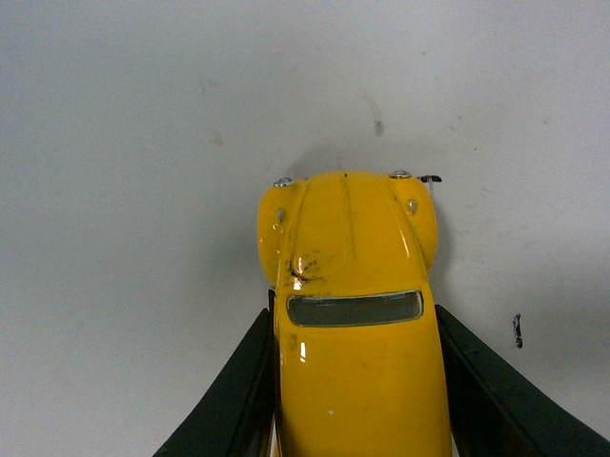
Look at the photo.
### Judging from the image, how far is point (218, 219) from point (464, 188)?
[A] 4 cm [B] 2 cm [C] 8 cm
C

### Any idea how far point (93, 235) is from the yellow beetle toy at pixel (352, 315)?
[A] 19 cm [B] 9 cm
B

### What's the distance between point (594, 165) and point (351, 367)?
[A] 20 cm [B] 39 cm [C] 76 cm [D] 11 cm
D

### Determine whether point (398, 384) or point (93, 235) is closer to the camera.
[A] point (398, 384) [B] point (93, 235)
A

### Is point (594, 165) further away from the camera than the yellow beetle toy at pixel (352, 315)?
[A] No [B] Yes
B

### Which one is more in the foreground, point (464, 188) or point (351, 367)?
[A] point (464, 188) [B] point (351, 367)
B

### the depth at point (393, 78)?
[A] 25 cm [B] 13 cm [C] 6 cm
B

